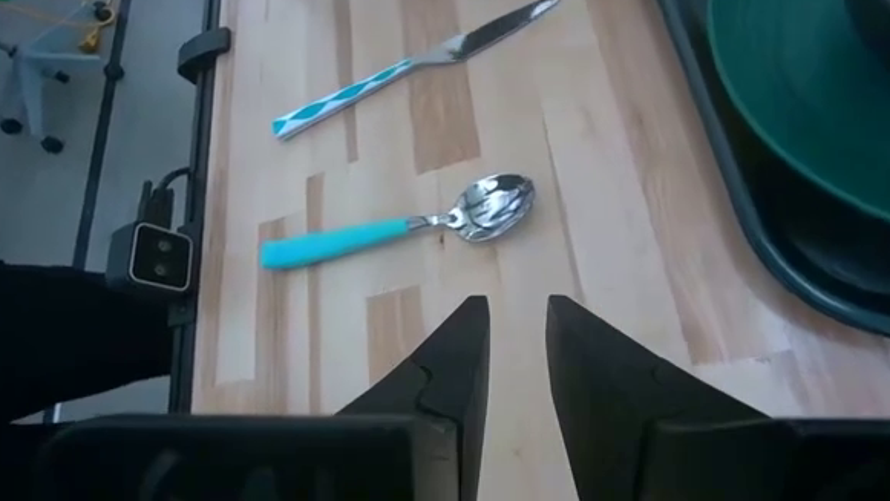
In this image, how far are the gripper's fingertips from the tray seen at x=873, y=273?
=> About 8.0 inches.
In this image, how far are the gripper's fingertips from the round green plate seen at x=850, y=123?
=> About 9.1 inches.
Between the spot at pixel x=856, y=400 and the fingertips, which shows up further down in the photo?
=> The spot at pixel x=856, y=400.
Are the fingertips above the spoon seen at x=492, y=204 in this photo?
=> No.
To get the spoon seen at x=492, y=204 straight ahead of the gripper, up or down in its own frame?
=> Down.
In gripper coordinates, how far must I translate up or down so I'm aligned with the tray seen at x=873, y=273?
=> Down 1.6 inches.
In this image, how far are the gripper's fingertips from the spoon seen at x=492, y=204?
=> About 7.2 inches.
